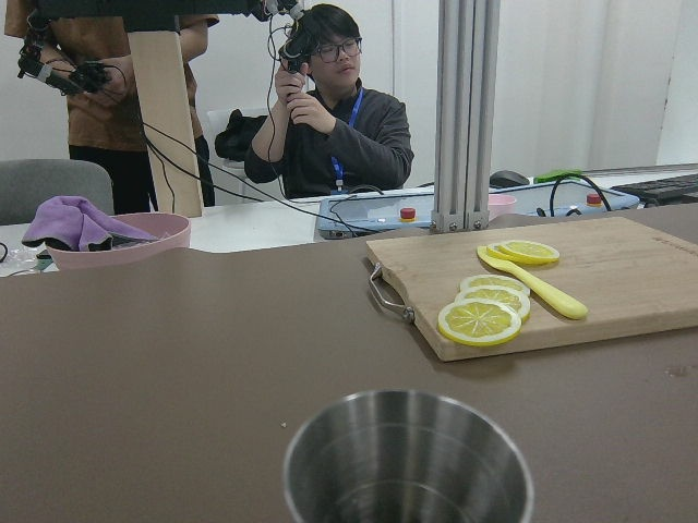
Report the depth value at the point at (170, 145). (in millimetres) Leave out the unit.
1110

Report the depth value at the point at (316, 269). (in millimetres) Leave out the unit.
543

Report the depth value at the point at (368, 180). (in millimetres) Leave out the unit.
1398

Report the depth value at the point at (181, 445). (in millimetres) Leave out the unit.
293

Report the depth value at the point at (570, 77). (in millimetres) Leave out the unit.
2453

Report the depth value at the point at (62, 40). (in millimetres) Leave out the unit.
1438

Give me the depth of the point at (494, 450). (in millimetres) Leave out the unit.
186

